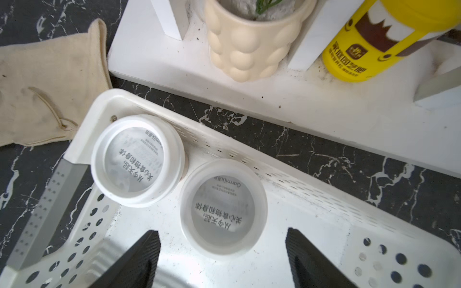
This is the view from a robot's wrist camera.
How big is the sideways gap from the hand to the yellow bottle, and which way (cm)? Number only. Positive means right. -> +12.9
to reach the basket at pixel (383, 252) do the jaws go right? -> Yep
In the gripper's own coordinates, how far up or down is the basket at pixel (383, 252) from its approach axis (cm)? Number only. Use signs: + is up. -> -6.0
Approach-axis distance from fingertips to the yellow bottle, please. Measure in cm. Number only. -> 9.0
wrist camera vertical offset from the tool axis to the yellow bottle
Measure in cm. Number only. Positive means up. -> +10.8
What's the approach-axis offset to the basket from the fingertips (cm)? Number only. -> 3.1
